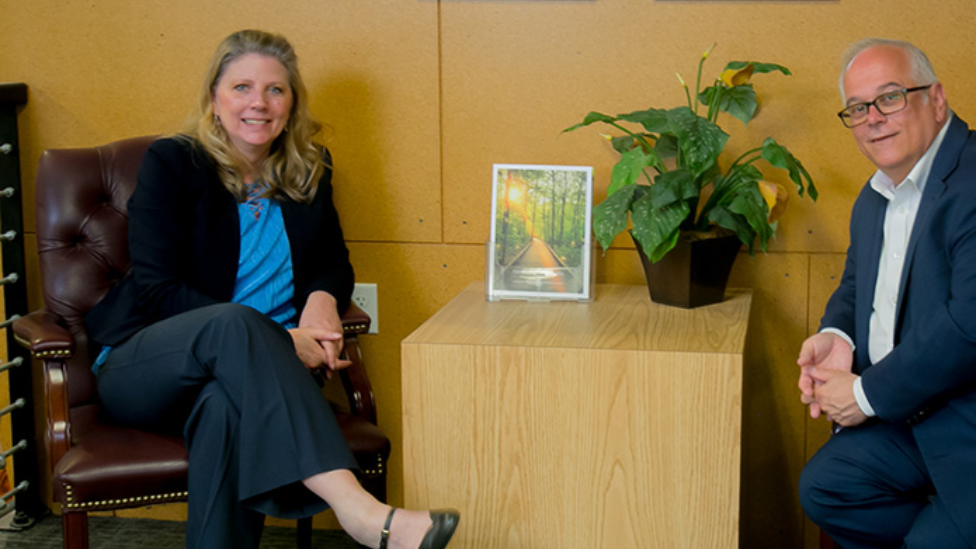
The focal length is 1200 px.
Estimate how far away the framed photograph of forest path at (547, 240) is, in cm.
278.9
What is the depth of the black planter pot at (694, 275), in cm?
269.5
